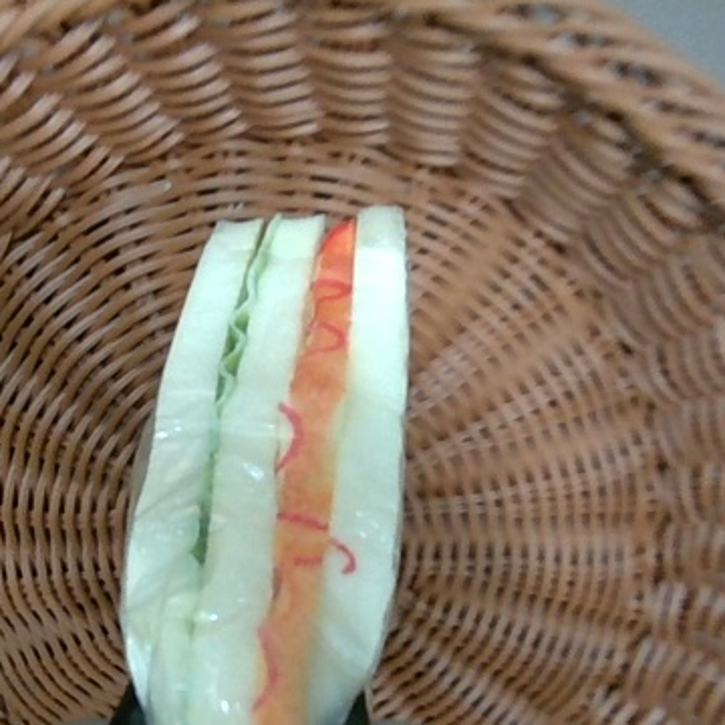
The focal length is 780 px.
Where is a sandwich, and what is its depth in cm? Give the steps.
Position in the image: (268, 546)
Opposite edges: (127, 547), (398, 566)
Apparent size = √((398 − 127)² + (566 − 547)²) = 272 px
True size ≈ 4.9 cm
Depth = focal length × true size ÷ apparent size = 780 × 4.9 ÷ 272 = 14.1 cm
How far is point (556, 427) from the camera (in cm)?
21.9
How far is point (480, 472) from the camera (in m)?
0.223
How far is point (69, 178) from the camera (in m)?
0.208
